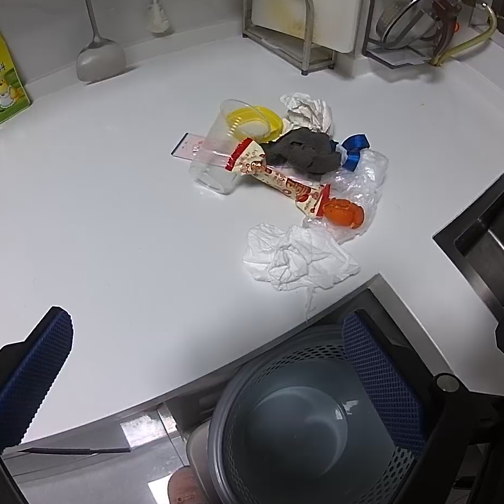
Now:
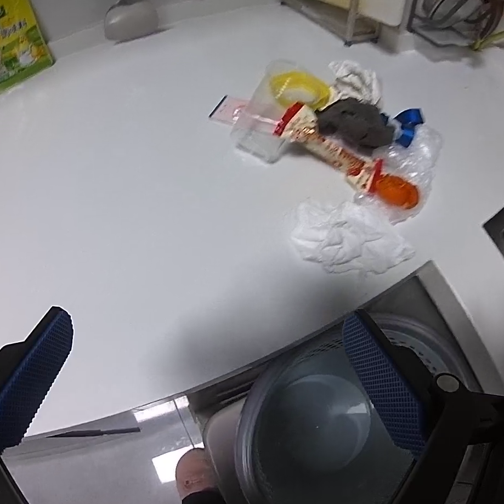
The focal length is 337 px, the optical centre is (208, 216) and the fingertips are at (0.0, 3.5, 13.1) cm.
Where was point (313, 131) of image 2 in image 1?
[260, 165]
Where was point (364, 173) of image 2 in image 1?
[312, 198]
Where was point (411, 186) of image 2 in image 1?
[357, 207]
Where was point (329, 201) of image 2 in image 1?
[277, 226]
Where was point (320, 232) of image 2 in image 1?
[268, 255]
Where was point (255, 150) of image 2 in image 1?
[211, 184]
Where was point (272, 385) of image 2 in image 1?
[237, 396]
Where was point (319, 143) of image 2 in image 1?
[267, 175]
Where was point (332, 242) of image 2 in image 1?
[278, 263]
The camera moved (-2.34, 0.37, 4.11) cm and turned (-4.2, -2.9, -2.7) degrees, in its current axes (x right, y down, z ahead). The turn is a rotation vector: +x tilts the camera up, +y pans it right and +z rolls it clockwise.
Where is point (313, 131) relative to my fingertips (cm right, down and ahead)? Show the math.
Match in image 1: (260, 165)
Lens distortion: too large to triangulate
Depth by eye ≈ 30.3 cm
Right of the camera ≈ 10.0 cm
Down from the camera ≈ -8.0 cm
From the fingertips = (right, down, depth) - fingertips = (10.0, -8.0, 30.3) - (0.0, 3.5, 13.1) = (10.0, -11.5, 17.2) cm
Between the fingers? no
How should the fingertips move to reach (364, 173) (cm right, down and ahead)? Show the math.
Match in image 1: (312, 198)
Lens distortion: too large to triangulate
Depth by eye ≈ 31.2 cm
Right of the camera ≈ 15.7 cm
Down from the camera ≈ -4.4 cm
From the fingertips = (right, down, depth) - fingertips = (15.7, -4.4, 31.2) - (0.0, 3.5, 13.1) = (15.7, -7.9, 18.1) cm
Between the fingers? no
